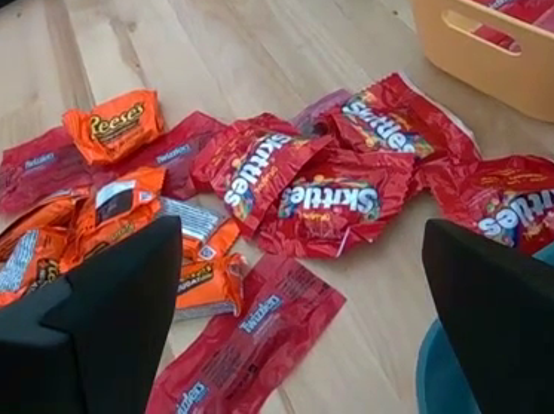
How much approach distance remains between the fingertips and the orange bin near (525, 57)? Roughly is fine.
Roughly 141 mm.
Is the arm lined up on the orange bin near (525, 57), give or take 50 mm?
No.
